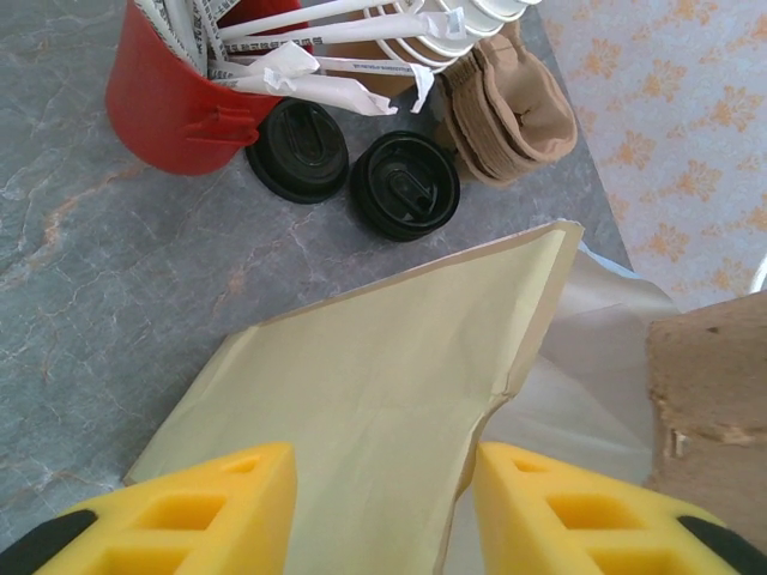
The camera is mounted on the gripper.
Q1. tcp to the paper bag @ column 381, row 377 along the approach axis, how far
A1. 2.1 in

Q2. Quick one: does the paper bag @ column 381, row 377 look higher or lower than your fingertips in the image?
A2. higher

